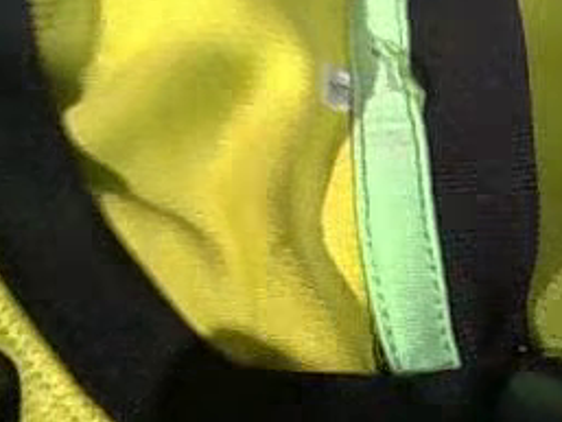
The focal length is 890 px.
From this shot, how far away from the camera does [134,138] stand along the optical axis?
0.132 meters

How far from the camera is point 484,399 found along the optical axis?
4.00 inches

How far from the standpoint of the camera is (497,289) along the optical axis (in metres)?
0.109

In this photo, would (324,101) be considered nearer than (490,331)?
No

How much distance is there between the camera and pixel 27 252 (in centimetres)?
11.9

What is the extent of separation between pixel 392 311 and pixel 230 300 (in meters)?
0.022

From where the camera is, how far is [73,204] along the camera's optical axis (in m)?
0.125

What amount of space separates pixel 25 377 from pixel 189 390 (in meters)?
0.022

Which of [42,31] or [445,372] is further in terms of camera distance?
[42,31]

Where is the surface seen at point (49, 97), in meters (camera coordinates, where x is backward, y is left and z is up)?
(-0.136, 0.035, 0.017)

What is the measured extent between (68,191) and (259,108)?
1.16 inches

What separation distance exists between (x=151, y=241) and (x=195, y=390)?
0.083 feet

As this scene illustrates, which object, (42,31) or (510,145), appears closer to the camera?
(510,145)

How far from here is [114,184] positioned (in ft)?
0.427

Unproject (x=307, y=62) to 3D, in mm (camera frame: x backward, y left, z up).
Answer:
(-132, -4, 21)

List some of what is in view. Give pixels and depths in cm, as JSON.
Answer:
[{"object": "black neckline", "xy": [221, 412], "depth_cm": 10.7}]

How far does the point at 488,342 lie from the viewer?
0.348 ft

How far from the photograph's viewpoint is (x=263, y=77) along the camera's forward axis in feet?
0.434
